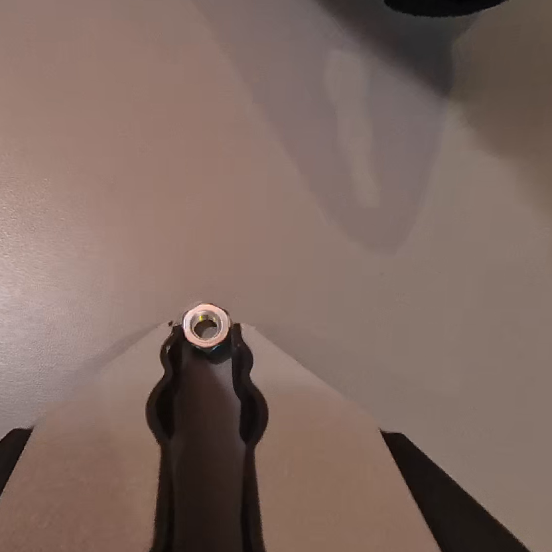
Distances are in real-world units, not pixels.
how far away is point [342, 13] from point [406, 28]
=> 2.3 cm
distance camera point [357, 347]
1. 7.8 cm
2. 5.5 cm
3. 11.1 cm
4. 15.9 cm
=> 4
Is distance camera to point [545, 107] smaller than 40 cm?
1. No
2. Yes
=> 2
